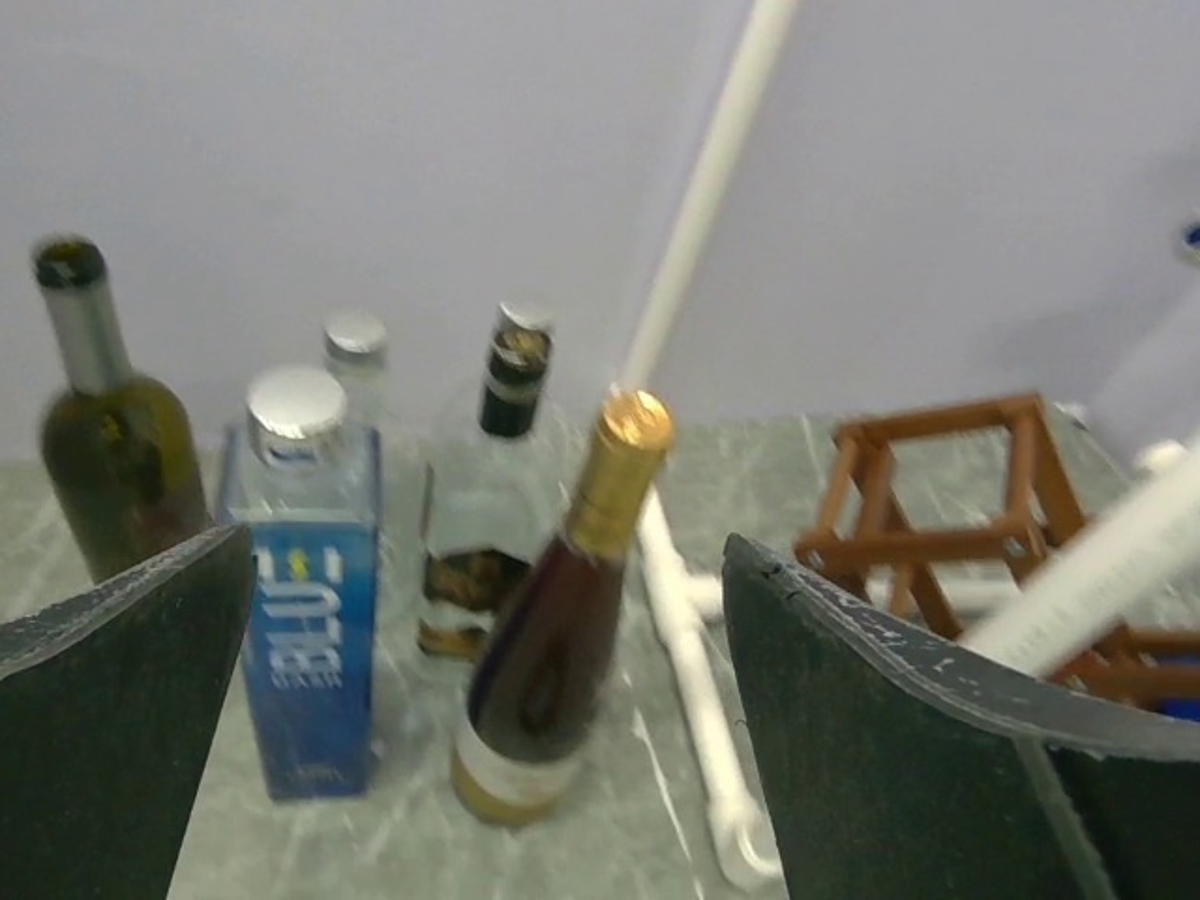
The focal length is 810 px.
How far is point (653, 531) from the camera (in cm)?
64.4
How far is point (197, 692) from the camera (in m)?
0.12
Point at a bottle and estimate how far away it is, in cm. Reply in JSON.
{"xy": [540, 670], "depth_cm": 37.9}
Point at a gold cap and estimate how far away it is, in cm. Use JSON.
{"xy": [634, 432], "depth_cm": 28.1}
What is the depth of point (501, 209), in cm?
57.9
